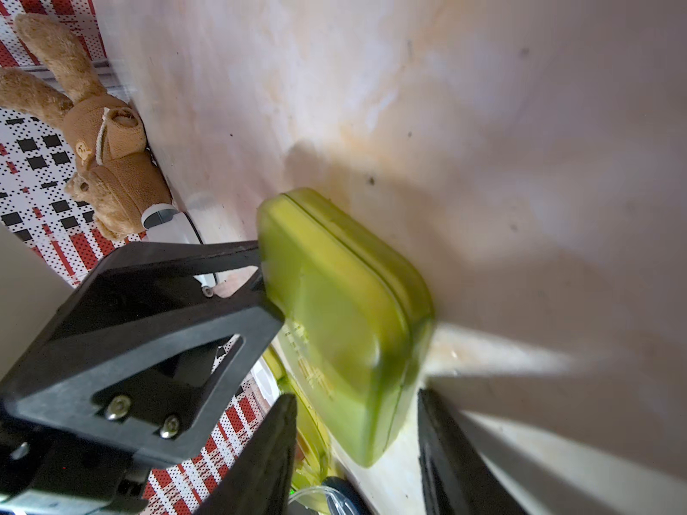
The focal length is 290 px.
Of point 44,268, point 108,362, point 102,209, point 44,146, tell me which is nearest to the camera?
point 108,362

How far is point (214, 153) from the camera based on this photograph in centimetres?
19.6

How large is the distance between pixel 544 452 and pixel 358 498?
0.705 ft

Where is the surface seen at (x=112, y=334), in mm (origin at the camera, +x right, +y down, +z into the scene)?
(-81, 25, 104)

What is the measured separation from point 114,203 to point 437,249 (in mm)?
540

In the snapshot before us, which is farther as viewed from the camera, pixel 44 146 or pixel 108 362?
pixel 44 146

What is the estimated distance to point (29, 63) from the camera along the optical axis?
0.493 meters

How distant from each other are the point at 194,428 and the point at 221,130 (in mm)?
142

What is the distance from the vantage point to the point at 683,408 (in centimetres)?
4.3

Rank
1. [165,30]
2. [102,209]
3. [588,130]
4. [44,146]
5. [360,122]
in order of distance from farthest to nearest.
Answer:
[44,146]
[102,209]
[165,30]
[360,122]
[588,130]

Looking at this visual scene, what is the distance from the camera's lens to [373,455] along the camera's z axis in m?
0.110

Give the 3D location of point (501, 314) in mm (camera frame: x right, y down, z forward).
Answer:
(35, 12, 63)

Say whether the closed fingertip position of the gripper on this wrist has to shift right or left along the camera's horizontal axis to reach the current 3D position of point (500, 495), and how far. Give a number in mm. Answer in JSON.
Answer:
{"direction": "right", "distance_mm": 29}

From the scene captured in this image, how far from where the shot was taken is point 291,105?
0.319 feet

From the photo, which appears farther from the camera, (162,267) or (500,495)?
(162,267)

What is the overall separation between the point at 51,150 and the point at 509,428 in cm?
81.9

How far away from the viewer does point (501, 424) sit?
0.076 m

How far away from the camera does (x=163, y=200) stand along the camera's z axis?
0.487 m

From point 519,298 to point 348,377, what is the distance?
5.6 centimetres

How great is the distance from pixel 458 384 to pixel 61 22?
0.699m

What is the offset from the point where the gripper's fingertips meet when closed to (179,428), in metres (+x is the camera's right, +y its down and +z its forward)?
(-0.071, 0.016, 0.026)

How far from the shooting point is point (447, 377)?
3.42 inches

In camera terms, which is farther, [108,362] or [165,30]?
[165,30]

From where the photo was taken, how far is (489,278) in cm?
6.2

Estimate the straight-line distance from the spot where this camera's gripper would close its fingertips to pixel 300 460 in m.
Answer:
0.267

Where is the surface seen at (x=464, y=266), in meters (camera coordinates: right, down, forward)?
(0.028, 0.002, 0.066)

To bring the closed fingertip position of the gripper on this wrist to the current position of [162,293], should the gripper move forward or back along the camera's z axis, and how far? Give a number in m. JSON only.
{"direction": "forward", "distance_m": 0.050}
